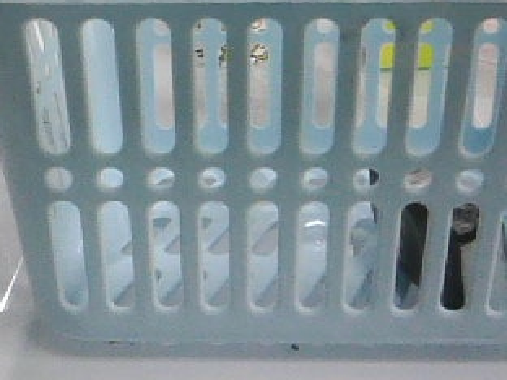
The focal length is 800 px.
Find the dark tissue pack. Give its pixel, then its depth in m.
(452, 296), 0.326 m
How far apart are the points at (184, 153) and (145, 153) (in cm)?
1.4
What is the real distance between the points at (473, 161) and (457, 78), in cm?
3.5
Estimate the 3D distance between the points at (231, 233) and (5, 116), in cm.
9.5
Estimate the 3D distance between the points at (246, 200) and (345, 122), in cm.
4.9
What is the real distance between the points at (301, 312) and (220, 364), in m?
0.04
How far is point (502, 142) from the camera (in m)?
0.29
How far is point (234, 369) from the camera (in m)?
0.34
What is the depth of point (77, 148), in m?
0.29
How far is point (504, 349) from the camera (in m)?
0.34
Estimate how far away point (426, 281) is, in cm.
31.7
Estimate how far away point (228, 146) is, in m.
0.29
